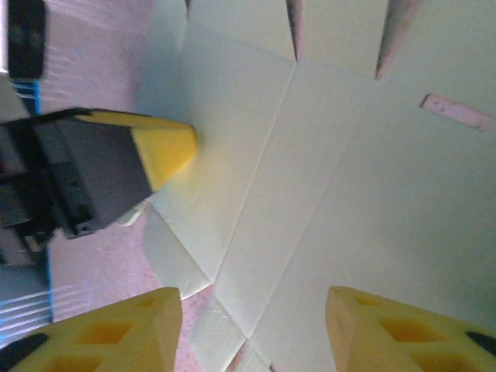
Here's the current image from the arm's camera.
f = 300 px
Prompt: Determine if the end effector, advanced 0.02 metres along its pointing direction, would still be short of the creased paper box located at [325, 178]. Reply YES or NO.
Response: YES

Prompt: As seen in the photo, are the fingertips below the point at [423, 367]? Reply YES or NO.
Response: NO

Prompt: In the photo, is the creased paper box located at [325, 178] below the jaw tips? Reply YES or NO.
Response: NO

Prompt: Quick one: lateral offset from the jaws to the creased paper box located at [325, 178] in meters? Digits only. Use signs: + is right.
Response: 0.031

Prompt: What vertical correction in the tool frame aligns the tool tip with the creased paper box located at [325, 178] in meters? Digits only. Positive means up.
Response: 0.019

